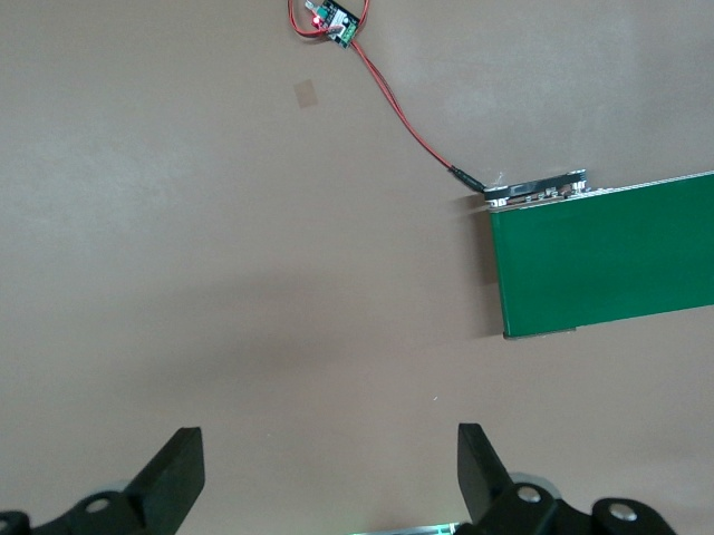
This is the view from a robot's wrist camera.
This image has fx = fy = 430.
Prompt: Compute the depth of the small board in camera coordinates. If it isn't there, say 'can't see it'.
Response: about 500 mm

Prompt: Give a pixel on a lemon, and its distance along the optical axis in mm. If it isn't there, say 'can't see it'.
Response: can't see it

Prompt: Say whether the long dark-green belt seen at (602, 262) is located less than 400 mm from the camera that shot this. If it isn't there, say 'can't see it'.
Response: no

